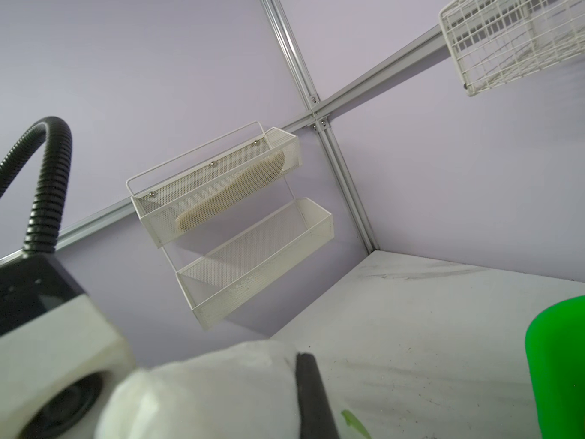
### which one closer to camera, the spot at (246, 138) or the spot at (366, 331)?
The spot at (366, 331).

### Is the spot at (537, 384) nearer to the camera than the spot at (45, 371), or the other way round?
The spot at (45, 371).

### Can you tell if the spot at (484, 111) is closer to the camera than the spot at (556, 109)? (Y/N)
N.

